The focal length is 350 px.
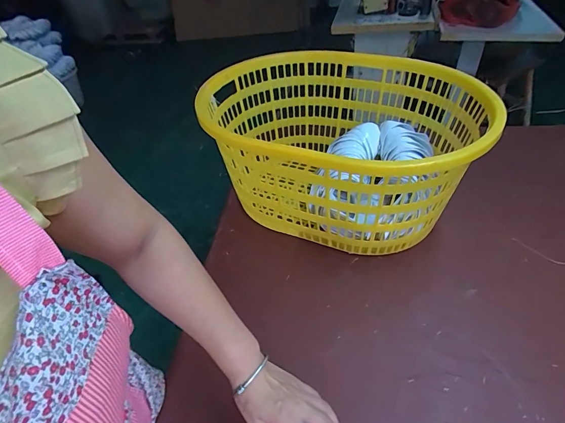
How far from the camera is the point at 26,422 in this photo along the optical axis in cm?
18.2

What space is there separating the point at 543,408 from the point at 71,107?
71.6 centimetres

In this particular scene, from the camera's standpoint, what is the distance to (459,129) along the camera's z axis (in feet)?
2.454

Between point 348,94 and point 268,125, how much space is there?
23.6cm

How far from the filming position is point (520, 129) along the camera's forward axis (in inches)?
41.15

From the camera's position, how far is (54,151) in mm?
209

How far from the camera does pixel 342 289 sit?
28.23 inches

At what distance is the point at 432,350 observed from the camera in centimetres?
61.6

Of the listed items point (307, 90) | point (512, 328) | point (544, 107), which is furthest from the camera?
point (544, 107)

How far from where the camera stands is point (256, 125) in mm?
991

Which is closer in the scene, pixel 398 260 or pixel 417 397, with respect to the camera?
pixel 417 397

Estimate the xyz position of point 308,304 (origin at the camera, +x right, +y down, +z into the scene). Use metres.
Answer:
(0.051, 0.187, 0.704)

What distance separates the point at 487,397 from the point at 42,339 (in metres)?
0.627

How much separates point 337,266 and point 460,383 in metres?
0.301

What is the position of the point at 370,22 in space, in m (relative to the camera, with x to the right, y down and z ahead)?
(0.393, -0.843, 1.559)

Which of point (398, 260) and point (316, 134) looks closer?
point (398, 260)

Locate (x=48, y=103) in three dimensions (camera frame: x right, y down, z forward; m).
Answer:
(-0.135, -0.062, 0.202)

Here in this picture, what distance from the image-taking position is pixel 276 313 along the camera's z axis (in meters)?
0.699

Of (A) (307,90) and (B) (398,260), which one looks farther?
(A) (307,90)

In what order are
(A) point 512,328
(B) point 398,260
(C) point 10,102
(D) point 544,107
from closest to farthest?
(C) point 10,102
(A) point 512,328
(B) point 398,260
(D) point 544,107

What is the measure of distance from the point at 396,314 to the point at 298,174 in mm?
326

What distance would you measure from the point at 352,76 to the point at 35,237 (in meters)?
0.861

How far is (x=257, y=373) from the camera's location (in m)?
0.458
